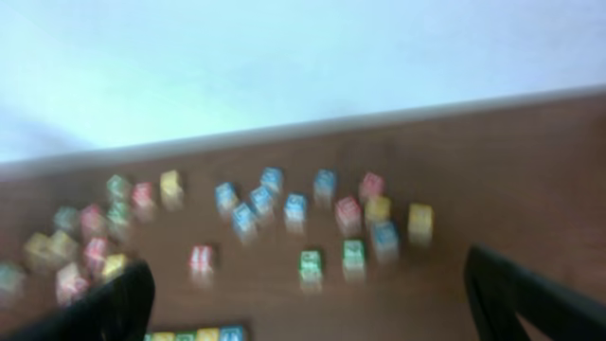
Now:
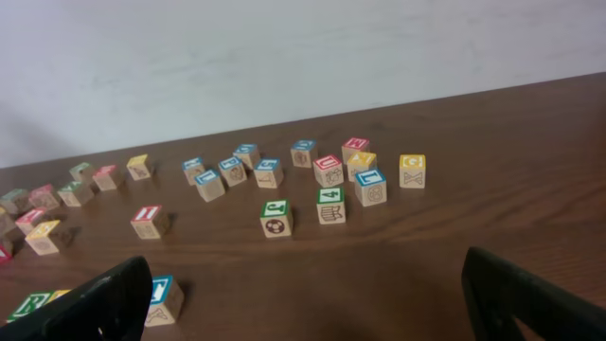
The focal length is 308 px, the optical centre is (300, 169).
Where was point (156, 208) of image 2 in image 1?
[207, 249]
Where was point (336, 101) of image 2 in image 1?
[351, 110]
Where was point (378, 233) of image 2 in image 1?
[389, 285]
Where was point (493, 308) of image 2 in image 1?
on the gripper
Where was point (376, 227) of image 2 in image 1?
[387, 279]
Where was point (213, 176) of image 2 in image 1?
[248, 212]
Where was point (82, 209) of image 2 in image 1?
[131, 229]
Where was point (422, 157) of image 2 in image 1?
[430, 209]
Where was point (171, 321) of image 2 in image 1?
out of view
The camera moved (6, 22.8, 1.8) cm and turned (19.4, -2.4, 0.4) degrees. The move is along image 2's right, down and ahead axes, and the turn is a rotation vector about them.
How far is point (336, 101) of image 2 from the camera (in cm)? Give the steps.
Match in image 1: (351, 110)
Lens distortion: small
Without the rotation = (351, 110) rotated by (-19.4, 2.4, -0.4) degrees = (364, 215)
Disparity in y = 215 − 101 = 114 px
Pixels from centre = 215 − 169 = 46 px
Depth = (focal length × move down − pixels from centre × move ahead) / disparity = (308 × 22.8 − 46 × 1.8) / 114 = (7022.4 − 82.8) / 114 = 6939.6 / 114 = 60.9 cm
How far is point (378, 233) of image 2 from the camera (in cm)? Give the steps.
Match in image 1: (389, 285)
Lens distortion: small
Without the rotation = (389, 285) rotated by (-19.4, 2.4, -0.4) degrees = (426, 430)
Disparity in y = 430 − 233 = 197 px
Pixels from centre = 430 − 169 = 261 px
Depth = (focal length × move down − pixels from centre × move ahead) / disparity = (308 × 22.8 − 261 × 1.8) / 197 = (7022.4 − 469.8) / 197 = 6552.6 / 197 = 33.3 cm
